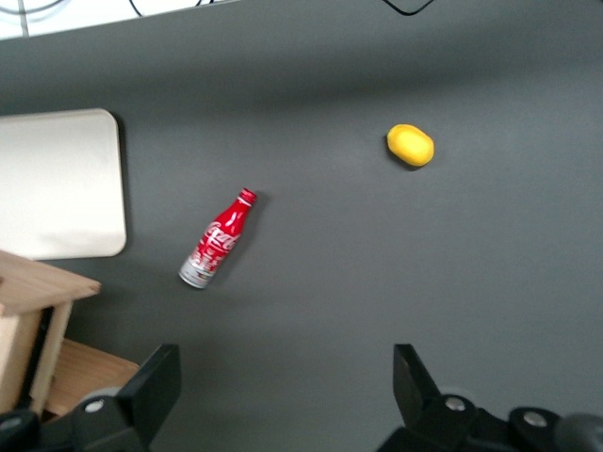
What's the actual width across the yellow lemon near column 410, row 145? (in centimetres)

Looks like 5.8 centimetres.

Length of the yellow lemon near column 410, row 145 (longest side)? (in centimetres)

8.4 centimetres, roughly.

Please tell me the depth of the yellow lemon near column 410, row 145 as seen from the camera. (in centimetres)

I'd estimate 59.1 centimetres.

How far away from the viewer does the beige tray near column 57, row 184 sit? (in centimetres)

Close to 67.6 centimetres.

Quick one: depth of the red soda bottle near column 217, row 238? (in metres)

It's roughly 0.612 metres from the lens.

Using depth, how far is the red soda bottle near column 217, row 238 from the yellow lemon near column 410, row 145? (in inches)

Roughly 14.0 inches.

